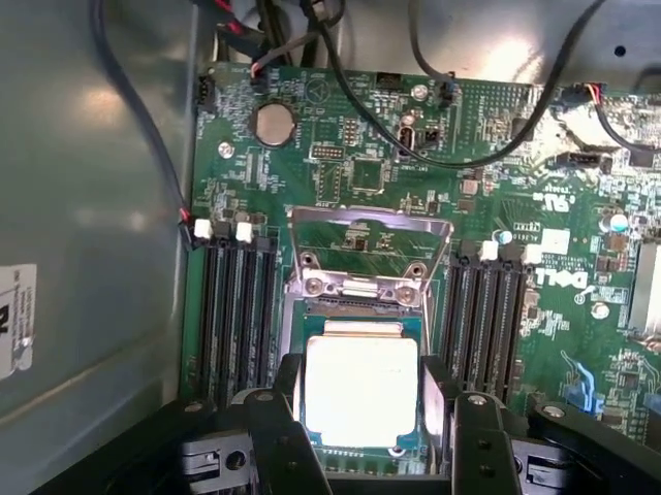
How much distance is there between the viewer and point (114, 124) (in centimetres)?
14.5

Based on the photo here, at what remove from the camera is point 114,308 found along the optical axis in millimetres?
157

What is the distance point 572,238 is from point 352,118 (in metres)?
0.13

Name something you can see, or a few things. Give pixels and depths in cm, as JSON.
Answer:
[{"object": "cpu", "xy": [359, 390], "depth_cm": 14.1}, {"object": "green motherboard", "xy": [351, 174], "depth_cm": 20.7}]

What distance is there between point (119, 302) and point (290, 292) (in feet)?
0.27

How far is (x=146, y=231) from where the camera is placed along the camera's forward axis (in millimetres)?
175

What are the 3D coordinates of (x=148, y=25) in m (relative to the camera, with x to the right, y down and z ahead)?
(-0.072, -0.090, 0.159)

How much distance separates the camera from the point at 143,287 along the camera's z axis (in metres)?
0.18

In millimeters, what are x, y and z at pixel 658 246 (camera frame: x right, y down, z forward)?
(157, -3, 192)

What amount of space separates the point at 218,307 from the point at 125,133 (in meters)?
0.10

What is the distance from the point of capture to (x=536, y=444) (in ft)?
0.30

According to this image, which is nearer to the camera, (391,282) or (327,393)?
(327,393)

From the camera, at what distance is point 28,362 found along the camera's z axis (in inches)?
4.53

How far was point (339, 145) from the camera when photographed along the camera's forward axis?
20.7cm

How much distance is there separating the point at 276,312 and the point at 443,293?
0.286ft

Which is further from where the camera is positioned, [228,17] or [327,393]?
[228,17]

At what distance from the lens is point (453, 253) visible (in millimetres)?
205

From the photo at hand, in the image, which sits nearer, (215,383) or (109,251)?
(109,251)
